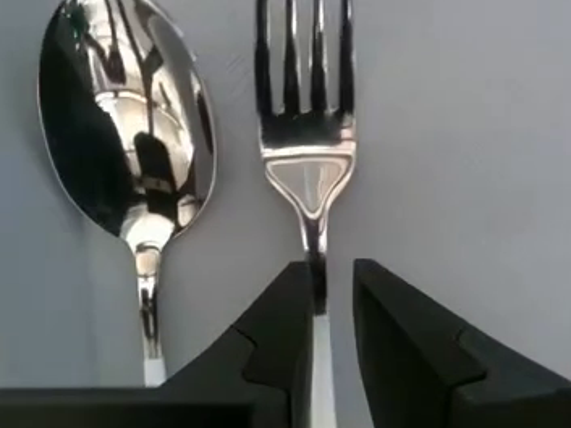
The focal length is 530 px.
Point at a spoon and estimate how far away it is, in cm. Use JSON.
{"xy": [125, 115], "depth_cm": 10.2}
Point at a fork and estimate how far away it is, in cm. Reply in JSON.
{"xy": [308, 133], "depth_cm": 10.9}
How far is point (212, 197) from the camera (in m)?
0.12
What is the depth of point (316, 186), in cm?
10.9
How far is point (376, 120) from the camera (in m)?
0.12
